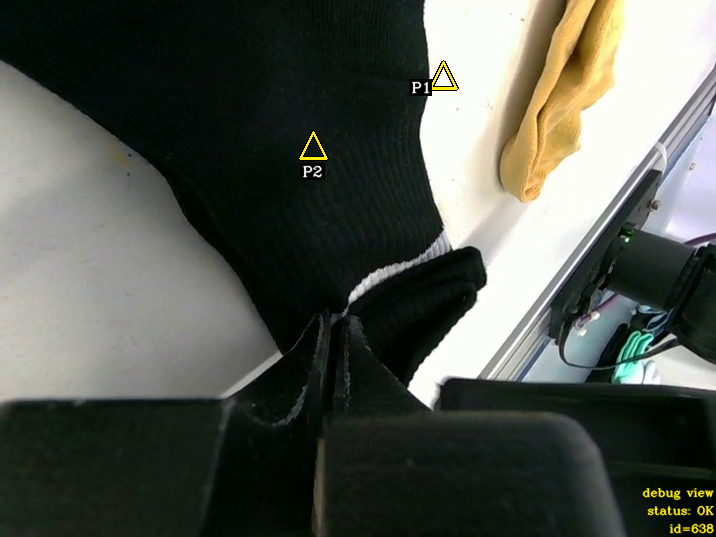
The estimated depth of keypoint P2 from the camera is 11.6 cm.
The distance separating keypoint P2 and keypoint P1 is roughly 6.2 cm.
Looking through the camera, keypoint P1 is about 14.9 cm away.
